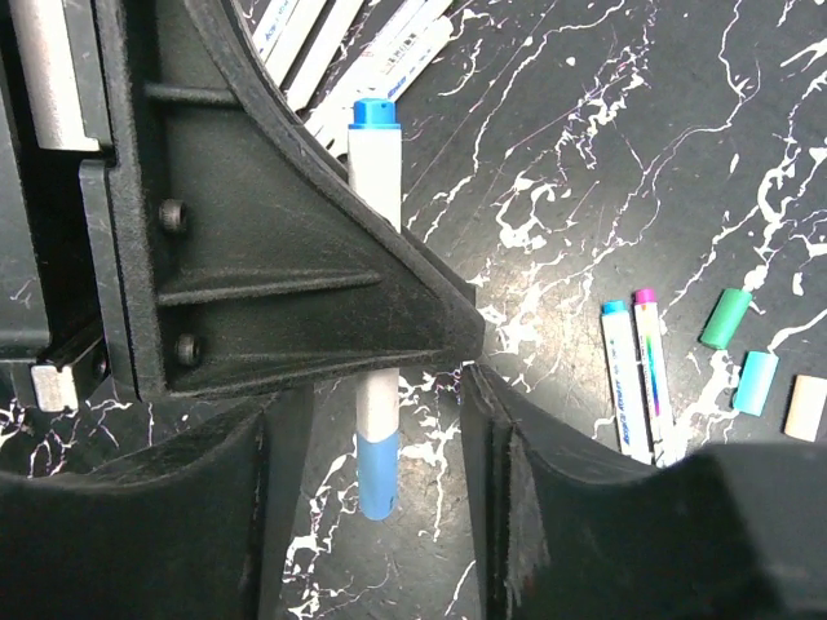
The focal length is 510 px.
To line the gripper up with the green pen cap near x=733, y=304, it needs to move 17 cm right.
Measured left/right from the fingertips, the white marker near x=615, y=319 sits 11 cm right.
Measured along the approach axis, the fingertips are short of the white marker near x=615, y=319 by 8 cm.
The distance separating the blue cap near x=371, y=113 from the fingertips is 7 cm.
Looking down the gripper's axis, the fingertips are behind the green pen cap near x=733, y=304 by 8 cm.
